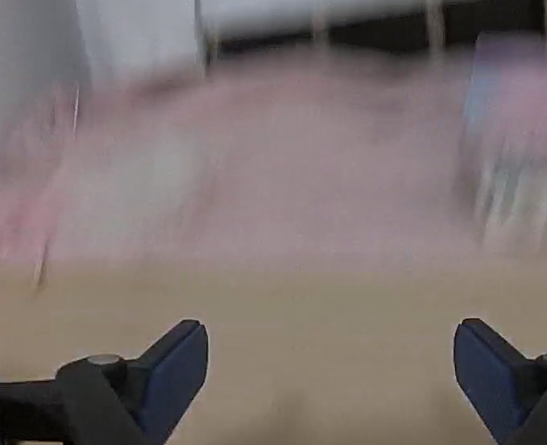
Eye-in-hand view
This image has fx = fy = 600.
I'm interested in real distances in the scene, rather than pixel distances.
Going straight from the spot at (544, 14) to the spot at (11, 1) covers 67.8 centimeters.
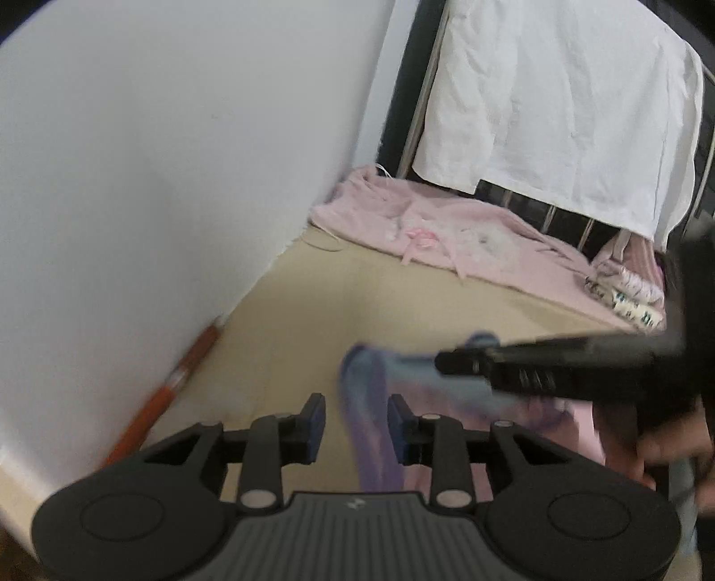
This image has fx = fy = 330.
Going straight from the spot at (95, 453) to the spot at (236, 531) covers 13.5 centimeters.
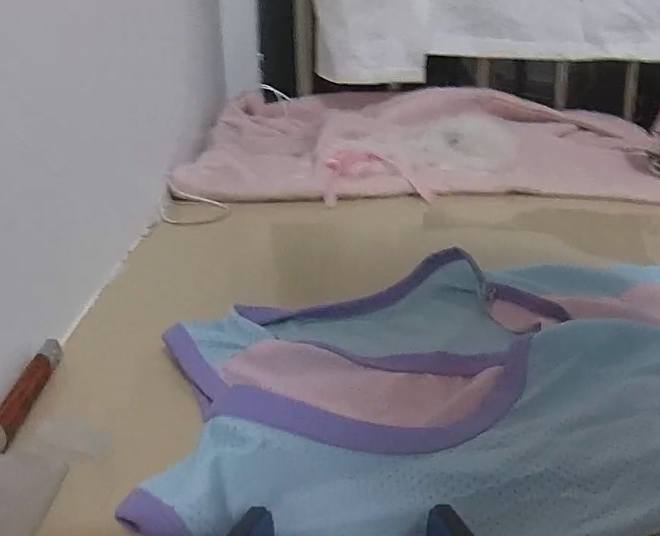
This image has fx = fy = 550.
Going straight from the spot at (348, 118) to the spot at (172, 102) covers 23.0 centimeters.
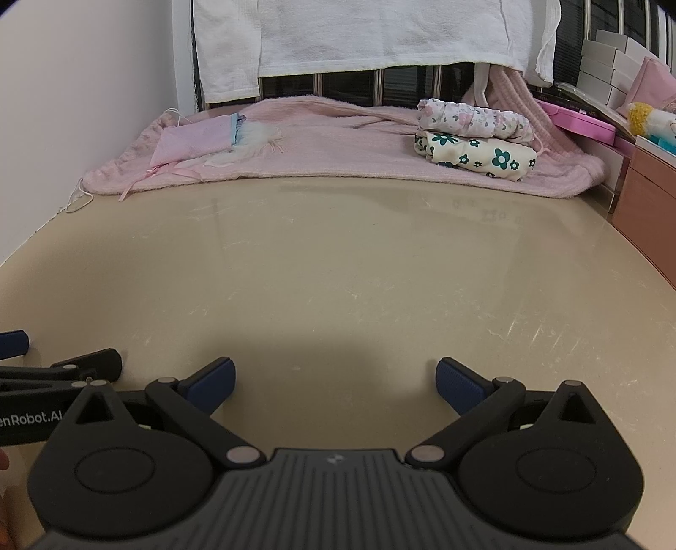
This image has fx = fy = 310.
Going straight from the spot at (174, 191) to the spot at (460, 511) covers 44.1 centimeters.
